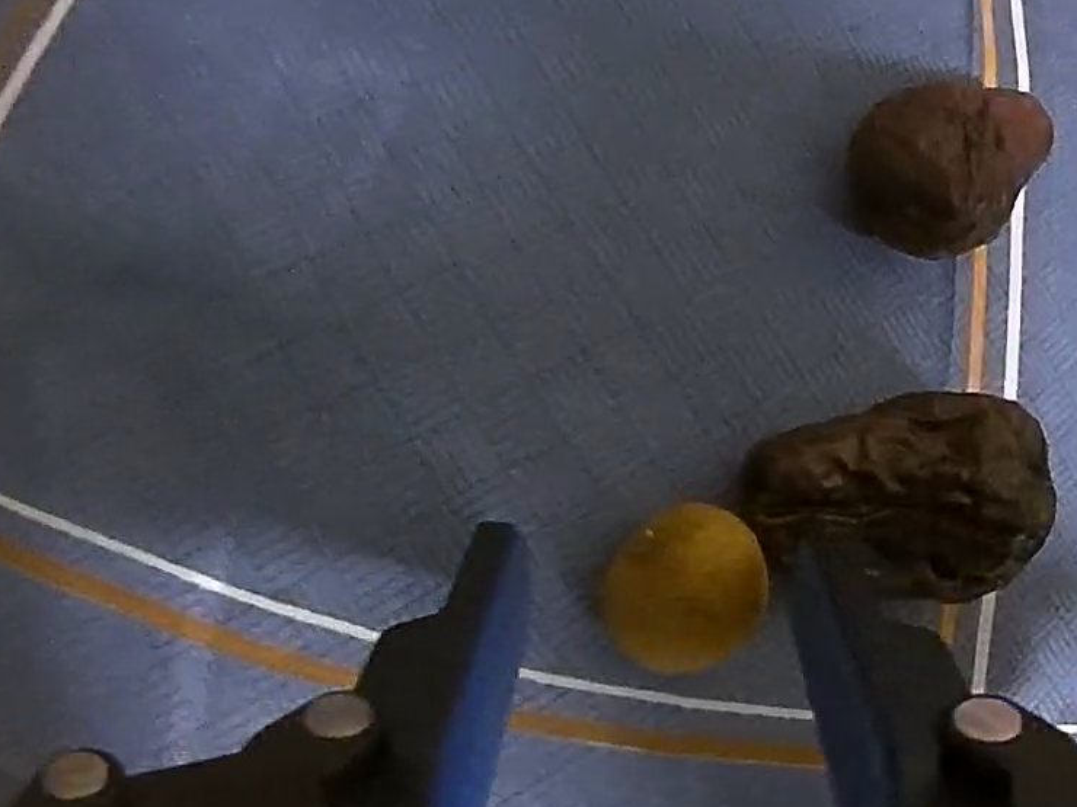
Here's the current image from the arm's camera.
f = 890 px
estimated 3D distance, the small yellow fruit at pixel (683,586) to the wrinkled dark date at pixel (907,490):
4.0 centimeters
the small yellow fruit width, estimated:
2.6 centimeters
